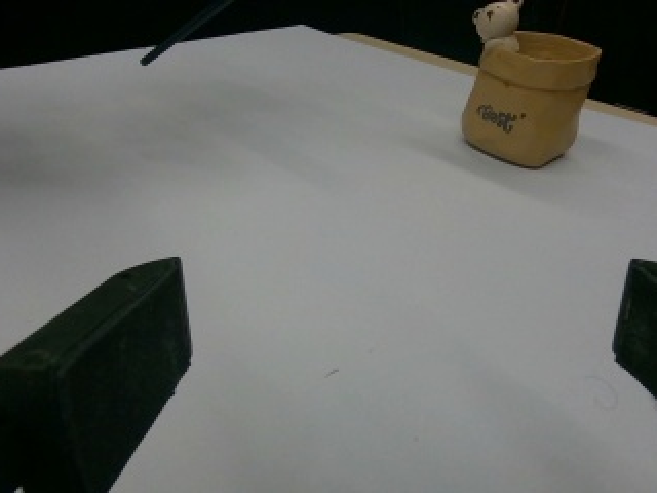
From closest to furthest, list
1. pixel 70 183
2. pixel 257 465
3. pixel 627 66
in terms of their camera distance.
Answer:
pixel 257 465 < pixel 70 183 < pixel 627 66

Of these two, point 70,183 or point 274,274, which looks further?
point 70,183

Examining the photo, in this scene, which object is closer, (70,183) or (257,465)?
(257,465)

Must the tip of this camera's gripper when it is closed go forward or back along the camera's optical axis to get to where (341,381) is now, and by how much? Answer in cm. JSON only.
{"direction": "forward", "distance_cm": 6.7}

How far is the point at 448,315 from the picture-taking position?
0.20 meters

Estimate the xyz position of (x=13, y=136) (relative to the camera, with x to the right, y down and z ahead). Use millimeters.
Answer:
(-247, -87, 369)

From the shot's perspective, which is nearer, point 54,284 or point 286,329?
point 286,329

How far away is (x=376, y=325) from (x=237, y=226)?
0.359ft

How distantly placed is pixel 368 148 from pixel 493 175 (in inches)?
3.80

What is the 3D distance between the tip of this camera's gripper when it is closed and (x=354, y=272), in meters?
0.12

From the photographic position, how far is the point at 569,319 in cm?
19.9

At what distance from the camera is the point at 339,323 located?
0.20 m

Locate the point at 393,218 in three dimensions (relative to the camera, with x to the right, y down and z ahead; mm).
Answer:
(40, -17, 269)

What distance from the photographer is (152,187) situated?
0.995ft

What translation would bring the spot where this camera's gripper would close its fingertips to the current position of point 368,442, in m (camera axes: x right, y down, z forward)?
(-0.003, 0.063, 0.046)

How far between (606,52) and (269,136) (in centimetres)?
182.7

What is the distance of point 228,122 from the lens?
0.39 meters

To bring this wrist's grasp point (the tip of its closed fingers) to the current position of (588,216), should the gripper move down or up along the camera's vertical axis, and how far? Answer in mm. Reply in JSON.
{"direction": "up", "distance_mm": 25}

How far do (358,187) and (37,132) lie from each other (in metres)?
0.27

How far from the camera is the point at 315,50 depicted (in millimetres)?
572

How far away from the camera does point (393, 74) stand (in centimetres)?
49.3

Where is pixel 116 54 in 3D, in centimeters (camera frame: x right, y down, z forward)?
(-25.4, -23.1, 55.5)

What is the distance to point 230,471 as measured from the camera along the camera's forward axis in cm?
15.2

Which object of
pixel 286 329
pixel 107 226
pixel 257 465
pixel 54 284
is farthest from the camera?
pixel 107 226

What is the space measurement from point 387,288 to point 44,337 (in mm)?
170

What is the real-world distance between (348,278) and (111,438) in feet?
0.54

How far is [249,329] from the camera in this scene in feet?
0.66
